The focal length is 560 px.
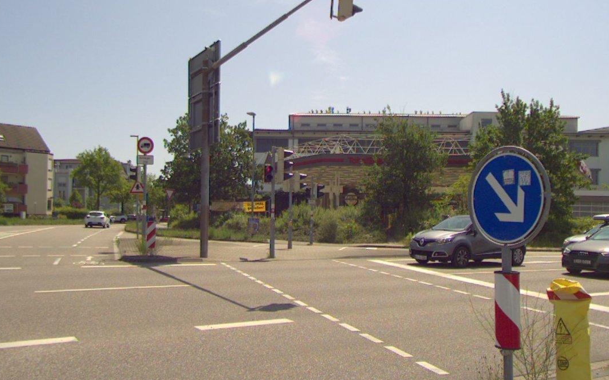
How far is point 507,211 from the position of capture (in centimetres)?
387

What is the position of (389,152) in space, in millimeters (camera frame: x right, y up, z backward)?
(5543, 2347, -37241)

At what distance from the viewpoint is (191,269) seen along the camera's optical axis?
12.7 m

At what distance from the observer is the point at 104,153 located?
76586mm

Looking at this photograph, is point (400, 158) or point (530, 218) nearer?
point (530, 218)

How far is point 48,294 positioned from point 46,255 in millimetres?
6583

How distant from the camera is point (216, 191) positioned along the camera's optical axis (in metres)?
40.6

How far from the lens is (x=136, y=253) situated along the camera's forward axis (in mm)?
15669

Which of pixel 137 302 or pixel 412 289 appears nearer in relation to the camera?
pixel 137 302

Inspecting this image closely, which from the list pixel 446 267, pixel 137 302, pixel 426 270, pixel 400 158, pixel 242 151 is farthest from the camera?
pixel 242 151

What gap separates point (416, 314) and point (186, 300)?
352cm

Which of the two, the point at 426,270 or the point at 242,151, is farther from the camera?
the point at 242,151

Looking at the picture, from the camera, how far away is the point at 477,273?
14.1 m

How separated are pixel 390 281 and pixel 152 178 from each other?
3465cm

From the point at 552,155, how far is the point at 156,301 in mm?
33847

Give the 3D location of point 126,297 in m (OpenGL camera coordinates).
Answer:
(-2.84, -1.66, -8.76)

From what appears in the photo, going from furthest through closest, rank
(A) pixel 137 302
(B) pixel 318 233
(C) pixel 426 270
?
1. (B) pixel 318 233
2. (C) pixel 426 270
3. (A) pixel 137 302

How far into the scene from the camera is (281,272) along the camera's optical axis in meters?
12.9

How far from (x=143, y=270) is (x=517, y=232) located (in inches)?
384

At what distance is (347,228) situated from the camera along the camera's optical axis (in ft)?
106

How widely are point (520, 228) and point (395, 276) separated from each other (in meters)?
9.11

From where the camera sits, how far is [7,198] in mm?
68071

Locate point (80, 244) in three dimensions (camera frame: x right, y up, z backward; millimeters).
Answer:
(-7920, -1832, -19254)
